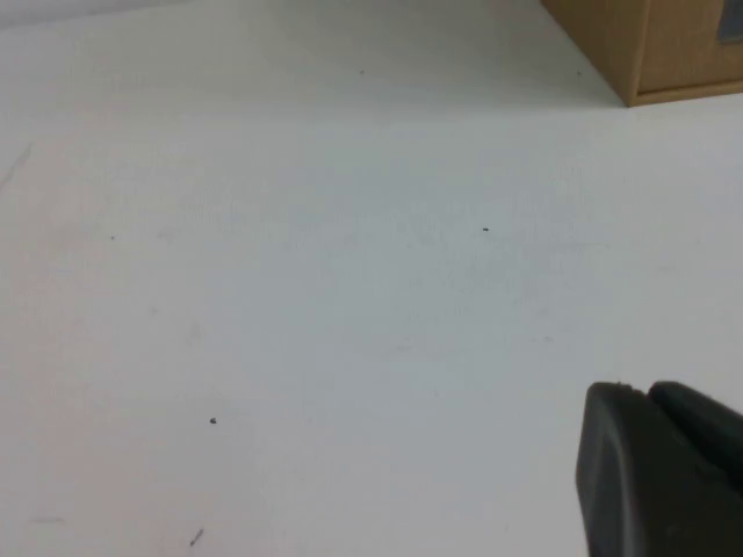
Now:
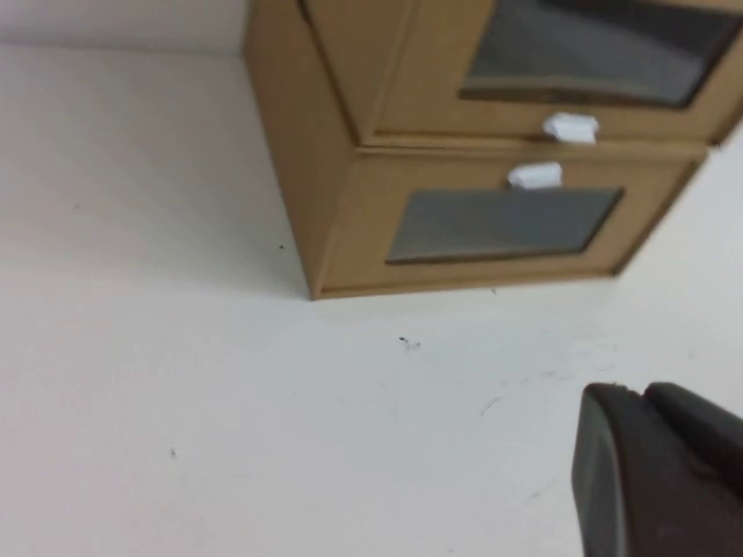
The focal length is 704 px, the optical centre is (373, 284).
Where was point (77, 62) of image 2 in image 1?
out of view
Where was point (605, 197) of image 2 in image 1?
out of view
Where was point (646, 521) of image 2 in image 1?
on the gripper
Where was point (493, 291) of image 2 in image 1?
out of view
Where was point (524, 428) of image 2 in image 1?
out of view
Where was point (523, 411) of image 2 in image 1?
out of view
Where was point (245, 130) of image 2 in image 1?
out of view
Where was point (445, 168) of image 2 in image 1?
out of view
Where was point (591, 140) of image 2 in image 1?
out of view
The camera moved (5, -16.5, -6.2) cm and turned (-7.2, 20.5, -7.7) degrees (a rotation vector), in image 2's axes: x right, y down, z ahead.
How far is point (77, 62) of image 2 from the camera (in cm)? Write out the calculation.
Match in image 1: out of view, so can't triangulate
Estimated depth ≈ 51.5 cm
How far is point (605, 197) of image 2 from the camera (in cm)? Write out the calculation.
Match in image 1: out of view, so can't triangulate
Estimated depth ≈ 42.9 cm
